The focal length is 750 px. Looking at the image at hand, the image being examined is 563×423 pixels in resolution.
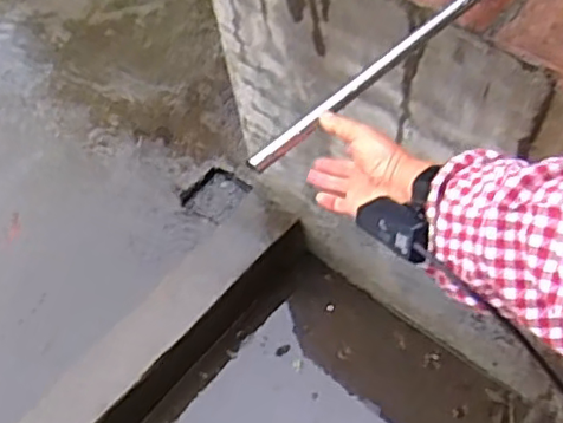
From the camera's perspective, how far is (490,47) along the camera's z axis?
0.868 m

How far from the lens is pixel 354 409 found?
1.510 metres

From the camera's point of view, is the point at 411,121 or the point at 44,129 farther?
the point at 44,129

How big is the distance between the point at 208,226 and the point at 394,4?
3.169ft

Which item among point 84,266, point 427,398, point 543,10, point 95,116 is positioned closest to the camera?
point 543,10

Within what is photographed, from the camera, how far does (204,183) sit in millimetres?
1831

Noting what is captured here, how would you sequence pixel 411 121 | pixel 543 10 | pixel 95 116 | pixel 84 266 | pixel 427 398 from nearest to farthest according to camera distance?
pixel 543 10
pixel 411 121
pixel 427 398
pixel 84 266
pixel 95 116

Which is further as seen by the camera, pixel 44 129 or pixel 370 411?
pixel 44 129

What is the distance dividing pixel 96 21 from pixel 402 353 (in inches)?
50.45

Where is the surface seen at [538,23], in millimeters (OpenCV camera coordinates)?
(295, -216, 865)

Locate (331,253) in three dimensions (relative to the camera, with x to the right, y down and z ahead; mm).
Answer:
(110, 92, 1639)

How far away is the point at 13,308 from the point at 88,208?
0.287 metres

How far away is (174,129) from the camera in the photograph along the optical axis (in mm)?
1911

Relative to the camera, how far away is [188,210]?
180.2 centimetres

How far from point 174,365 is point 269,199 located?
406 millimetres

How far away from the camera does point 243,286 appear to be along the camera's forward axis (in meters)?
1.609

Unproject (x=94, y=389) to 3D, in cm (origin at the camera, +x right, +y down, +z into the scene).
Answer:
(-35.5, 33.7, 142.8)

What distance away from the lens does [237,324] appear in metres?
1.637

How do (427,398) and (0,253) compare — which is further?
(0,253)

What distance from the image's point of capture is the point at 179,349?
1574 mm

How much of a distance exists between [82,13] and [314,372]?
4.111 feet

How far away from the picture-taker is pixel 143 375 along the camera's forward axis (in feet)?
4.784

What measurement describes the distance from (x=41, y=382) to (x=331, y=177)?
45.15 inches
